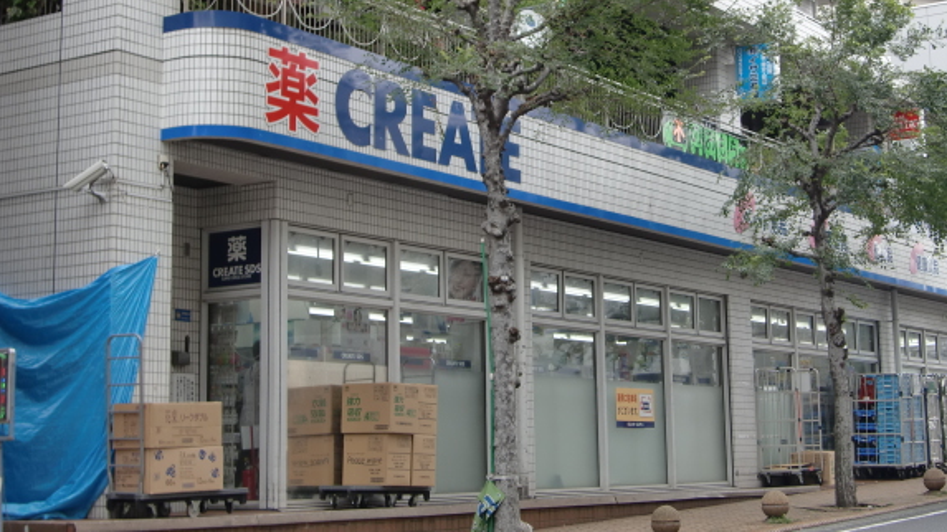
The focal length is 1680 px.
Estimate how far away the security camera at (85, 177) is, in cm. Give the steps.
Opposite edges: (65, 190), (107, 162)
True span ≈ 41.4 cm
Span in pixels = √((107 − 65)² + (190 − 162)²) = 50 px
Distance from the camera = focal length × true span ÷ span in pixels = 1680 × 41.4 ÷ 50 = 1391.0 cm
